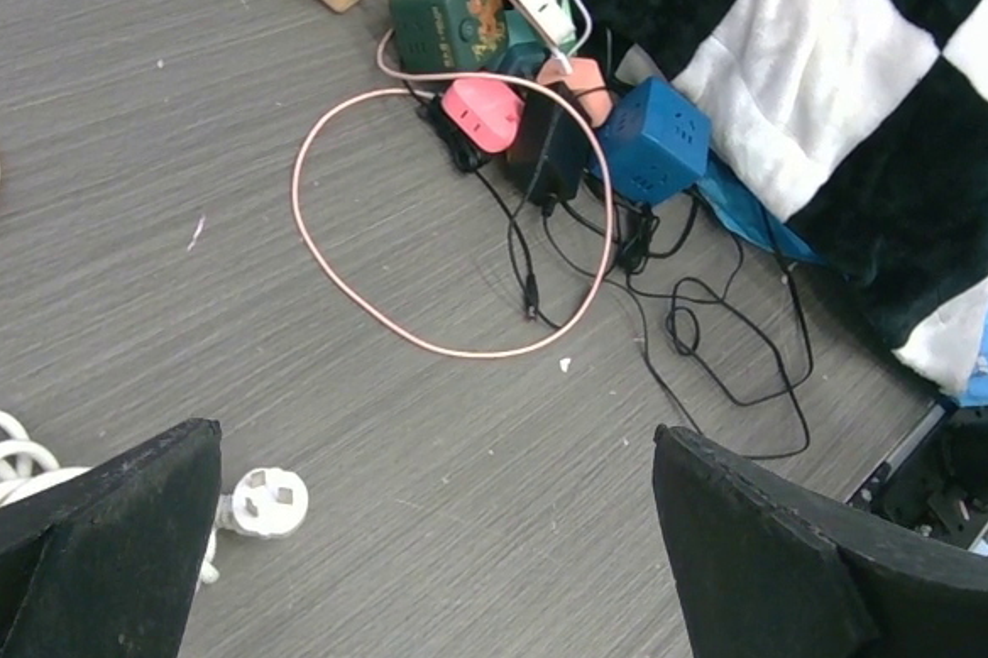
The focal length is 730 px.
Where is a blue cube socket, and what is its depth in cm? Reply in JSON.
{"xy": [653, 134], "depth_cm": 49.1}
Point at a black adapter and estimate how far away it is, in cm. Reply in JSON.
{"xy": [548, 156], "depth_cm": 47.9}
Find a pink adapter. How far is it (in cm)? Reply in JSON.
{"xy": [484, 105], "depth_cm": 49.5}
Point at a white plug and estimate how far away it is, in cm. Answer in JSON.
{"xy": [533, 0], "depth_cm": 46.9}
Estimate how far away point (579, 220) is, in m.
0.527
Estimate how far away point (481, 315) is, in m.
0.470
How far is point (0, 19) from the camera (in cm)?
43.5
